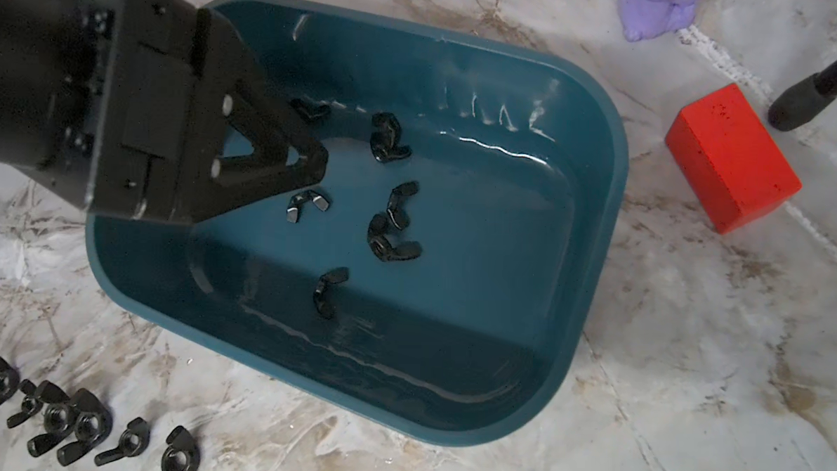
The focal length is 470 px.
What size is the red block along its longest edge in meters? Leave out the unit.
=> 0.059
